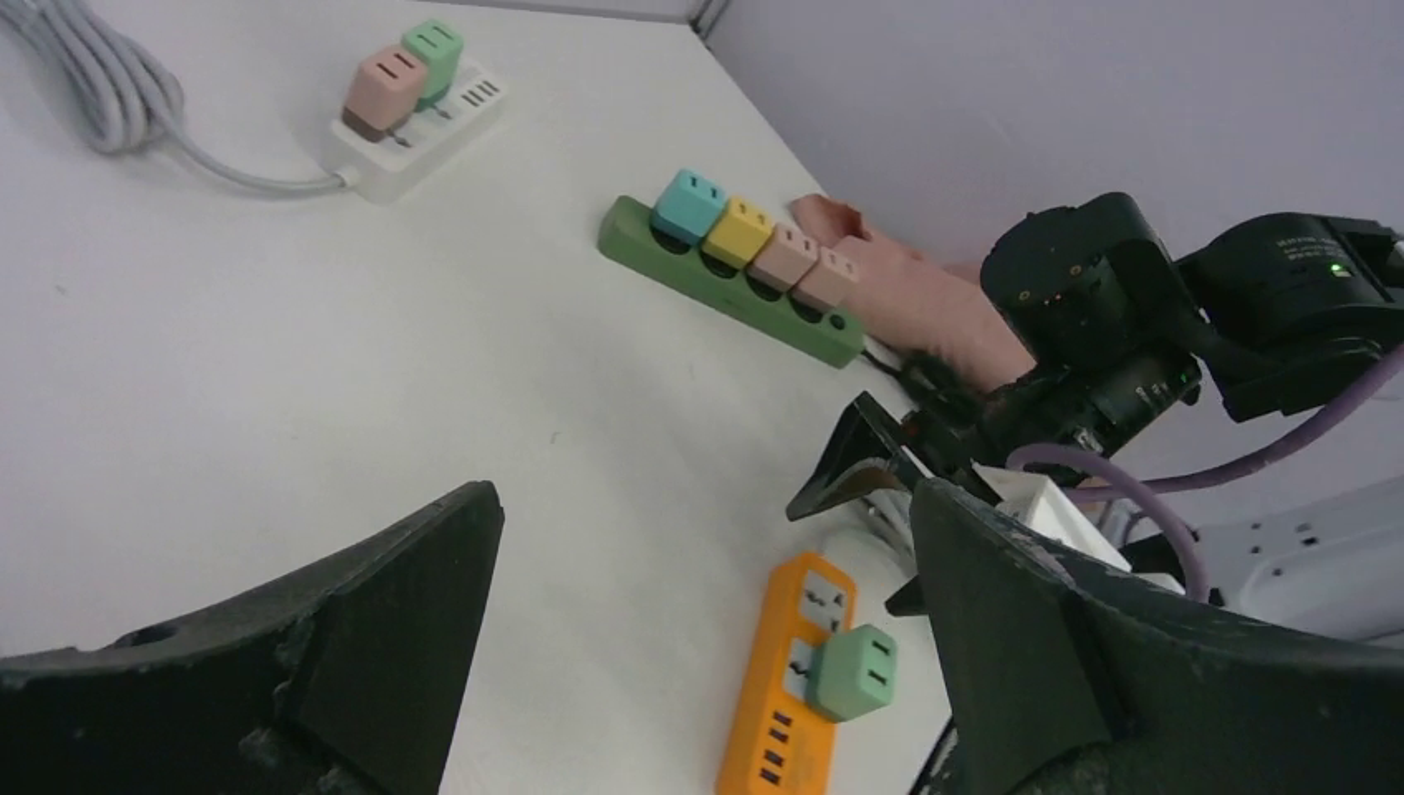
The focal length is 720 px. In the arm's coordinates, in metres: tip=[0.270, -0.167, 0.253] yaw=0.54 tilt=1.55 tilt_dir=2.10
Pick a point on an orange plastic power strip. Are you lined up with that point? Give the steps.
Orange plastic power strip: pixel (777, 761)
Spot straight below the gripper: (432, 740)
Error right in the image ≈ 0.171 m
Error up in the image ≈ 0.004 m
Image right, in the arm's axes = (cos(yaw), sin(yaw)) = (cos(0.54), sin(0.54)) = (0.858, 0.514)
Image up, in the arm's axes = (-sin(yaw), cos(yaw)) = (-0.514, 0.858)
Move = error right × image right + error up × image up = 0.171 × (0.858, 0.514) + 0.004 × (-0.514, 0.858) = (0.145, 0.091) m
New position = tip + move = (0.270, -0.167) + (0.145, 0.091) = (0.415, -0.076) m
Length of the move = √(0.145² + 0.091²) = 0.171 m
Lined up (within 0.02 m)? 0.171 ≥ 0.02, so no
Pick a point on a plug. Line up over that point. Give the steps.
Plug: pixel (393, 75)
Spot straight below the gripper: (432, 740)
Error right in the image ≈ -0.117 m
Error up in the image ≈ 0.330 m
Image right, in the arm's axes = (cos(yaw), sin(yaw)) = (cos(0.54), sin(0.54)) = (0.858, 0.514)
Image up, in the arm's axes = (-sin(yaw), cos(yaw)) = (-0.514, 0.858)
Move = error right × image right + error up × image up = -0.117 × (0.858, 0.514) + 0.330 × (-0.514, 0.858) = (-0.270, 0.223) m
New position = tip + move = (0.270, -0.167) + (-0.270, 0.223) = (0.000, 0.056) m
Length of the move = √((-0.270)² + 0.223²) = 0.350 m
Lined up already (within 0.02 m)? 0.350 ≥ 0.02, so no
